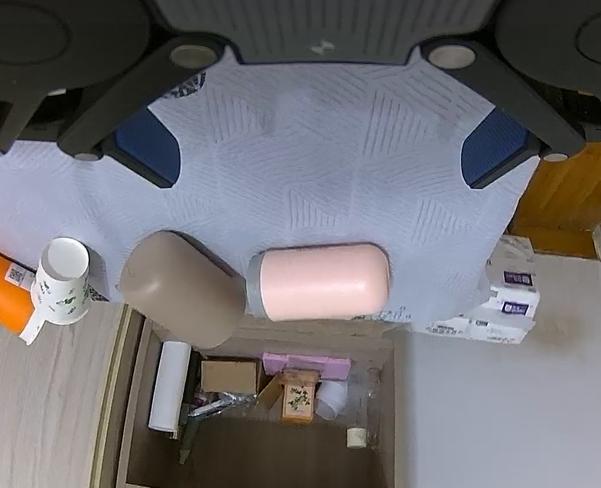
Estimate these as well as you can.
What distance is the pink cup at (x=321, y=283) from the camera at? 34.8 centimeters
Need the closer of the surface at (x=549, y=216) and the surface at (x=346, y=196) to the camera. The surface at (x=346, y=196)
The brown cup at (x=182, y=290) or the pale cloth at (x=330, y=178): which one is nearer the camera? The pale cloth
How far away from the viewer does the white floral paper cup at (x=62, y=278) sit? 37.8 centimeters
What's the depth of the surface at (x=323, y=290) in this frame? 34.7 centimeters
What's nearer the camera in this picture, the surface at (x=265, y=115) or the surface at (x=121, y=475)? The surface at (x=265, y=115)
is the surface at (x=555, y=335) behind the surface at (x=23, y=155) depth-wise Yep
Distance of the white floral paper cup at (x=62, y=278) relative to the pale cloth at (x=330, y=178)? 27.1 centimeters
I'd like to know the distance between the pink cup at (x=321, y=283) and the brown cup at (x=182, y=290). 11.5 centimeters
